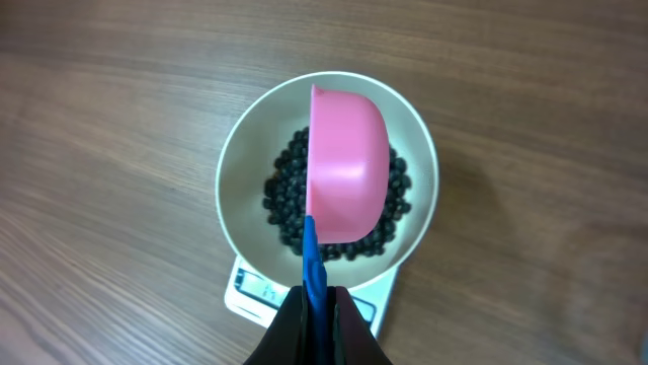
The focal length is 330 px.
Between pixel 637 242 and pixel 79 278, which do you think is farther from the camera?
pixel 79 278

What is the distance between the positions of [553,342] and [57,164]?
0.613 metres

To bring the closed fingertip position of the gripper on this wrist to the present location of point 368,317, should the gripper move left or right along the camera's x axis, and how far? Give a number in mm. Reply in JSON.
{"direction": "right", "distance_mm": 42}

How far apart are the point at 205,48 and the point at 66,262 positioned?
32.9 cm

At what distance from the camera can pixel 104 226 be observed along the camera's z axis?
413 millimetres

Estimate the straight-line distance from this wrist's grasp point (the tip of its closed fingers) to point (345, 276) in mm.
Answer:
158

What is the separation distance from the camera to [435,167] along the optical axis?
0.723 feet

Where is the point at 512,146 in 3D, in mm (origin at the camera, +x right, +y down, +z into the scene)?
(180, -33, 306)

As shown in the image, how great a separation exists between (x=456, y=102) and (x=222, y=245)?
0.290 m

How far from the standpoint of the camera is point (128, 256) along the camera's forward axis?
0.395 m

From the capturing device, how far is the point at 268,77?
0.394 m

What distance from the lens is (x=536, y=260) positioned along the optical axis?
0.283 meters

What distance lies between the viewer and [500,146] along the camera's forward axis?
1.014ft

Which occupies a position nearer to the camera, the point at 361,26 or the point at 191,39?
the point at 361,26

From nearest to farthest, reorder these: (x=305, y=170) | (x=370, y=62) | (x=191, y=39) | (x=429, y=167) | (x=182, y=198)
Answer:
1. (x=429, y=167)
2. (x=305, y=170)
3. (x=370, y=62)
4. (x=182, y=198)
5. (x=191, y=39)

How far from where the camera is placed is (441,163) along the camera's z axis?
32.0cm

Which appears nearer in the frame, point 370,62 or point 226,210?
point 226,210

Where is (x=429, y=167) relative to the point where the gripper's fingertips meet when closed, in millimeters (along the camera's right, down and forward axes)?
(77, -45, 137)

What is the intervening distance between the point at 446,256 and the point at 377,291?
7.3 centimetres

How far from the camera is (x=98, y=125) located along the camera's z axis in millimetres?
450

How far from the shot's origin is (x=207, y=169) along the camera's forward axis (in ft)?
1.279

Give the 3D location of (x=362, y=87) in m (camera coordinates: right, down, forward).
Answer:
(0.032, -0.072, 0.252)

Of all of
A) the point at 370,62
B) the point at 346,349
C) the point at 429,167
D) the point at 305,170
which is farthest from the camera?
the point at 370,62

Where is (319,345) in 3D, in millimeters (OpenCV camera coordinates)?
(0, 38, 75)

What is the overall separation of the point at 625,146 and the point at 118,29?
24.62 inches

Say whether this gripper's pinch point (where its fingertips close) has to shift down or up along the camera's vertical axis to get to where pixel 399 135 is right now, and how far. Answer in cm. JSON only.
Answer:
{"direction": "up", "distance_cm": 7.2}

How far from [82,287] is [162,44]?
13.14 inches
